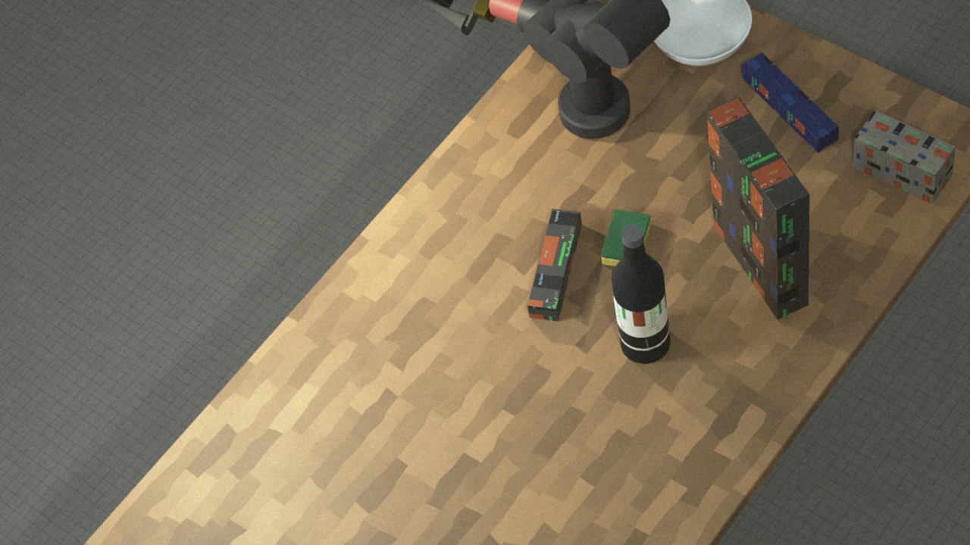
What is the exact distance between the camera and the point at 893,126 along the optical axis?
3113 millimetres

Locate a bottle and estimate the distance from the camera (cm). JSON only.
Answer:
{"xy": [640, 301], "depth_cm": 288.3}

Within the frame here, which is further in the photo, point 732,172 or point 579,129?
point 579,129

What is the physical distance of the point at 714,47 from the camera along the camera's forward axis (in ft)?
10.949

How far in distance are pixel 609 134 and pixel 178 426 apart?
113.8 cm

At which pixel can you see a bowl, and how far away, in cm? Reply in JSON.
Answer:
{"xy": [705, 30], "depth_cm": 335.9}

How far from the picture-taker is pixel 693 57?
131.10 inches

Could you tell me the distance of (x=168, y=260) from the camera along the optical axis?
13.456 feet

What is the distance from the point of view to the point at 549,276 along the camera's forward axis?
3096 millimetres

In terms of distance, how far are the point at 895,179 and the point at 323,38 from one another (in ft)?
5.352

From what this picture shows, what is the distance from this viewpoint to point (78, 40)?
4.459m

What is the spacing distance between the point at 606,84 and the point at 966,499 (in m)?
1.047

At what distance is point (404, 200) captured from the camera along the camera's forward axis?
10.676 feet

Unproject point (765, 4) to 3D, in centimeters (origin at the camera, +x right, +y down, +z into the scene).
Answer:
(59.5, -57.0, 426.3)

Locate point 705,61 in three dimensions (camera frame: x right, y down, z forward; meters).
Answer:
(0.360, -0.344, 3.267)

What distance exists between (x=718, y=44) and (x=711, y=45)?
0.013 metres

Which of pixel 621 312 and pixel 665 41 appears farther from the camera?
pixel 665 41

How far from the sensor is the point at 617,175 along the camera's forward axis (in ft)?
10.585

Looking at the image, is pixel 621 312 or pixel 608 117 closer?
pixel 621 312
